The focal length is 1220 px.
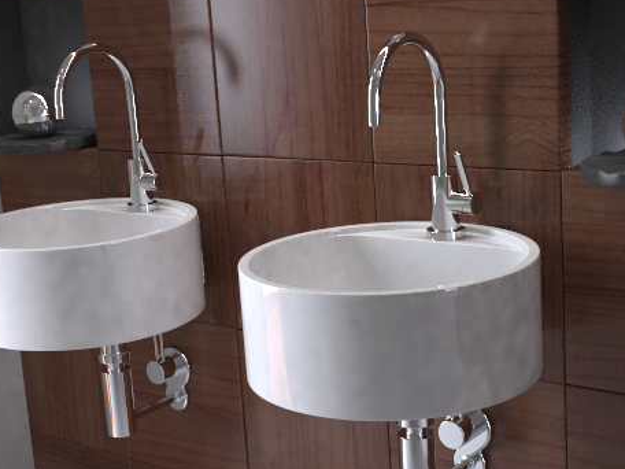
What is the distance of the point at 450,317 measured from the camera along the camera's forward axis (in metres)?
1.52

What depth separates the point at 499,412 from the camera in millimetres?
1898

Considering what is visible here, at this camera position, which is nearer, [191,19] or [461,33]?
[461,33]

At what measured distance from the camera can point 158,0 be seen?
213 cm

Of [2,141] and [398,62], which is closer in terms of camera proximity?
[398,62]

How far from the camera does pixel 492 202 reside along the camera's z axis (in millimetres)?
1825

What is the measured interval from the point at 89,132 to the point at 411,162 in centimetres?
78

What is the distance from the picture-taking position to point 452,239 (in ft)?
5.91

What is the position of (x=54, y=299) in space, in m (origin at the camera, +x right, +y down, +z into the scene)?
(-0.41, 0.10, 1.89)

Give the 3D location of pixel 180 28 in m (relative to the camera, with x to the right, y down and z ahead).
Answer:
(-0.23, -0.36, 2.12)

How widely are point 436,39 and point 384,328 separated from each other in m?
0.52

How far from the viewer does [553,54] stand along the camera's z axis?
172 centimetres

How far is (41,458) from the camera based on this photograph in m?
2.63

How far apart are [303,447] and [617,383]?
24.3 inches

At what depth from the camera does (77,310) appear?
190 cm

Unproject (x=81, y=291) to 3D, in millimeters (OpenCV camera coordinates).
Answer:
(-364, 90, 1894)

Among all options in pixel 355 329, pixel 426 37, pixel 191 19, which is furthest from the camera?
pixel 191 19

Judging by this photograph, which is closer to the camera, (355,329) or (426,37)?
(355,329)

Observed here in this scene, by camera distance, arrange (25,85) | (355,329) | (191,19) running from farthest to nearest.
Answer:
(25,85) → (191,19) → (355,329)

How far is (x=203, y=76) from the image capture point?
211 cm

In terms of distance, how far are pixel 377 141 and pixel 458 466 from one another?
521 millimetres

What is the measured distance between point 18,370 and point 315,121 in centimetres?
101

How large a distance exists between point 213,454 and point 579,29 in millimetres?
1051
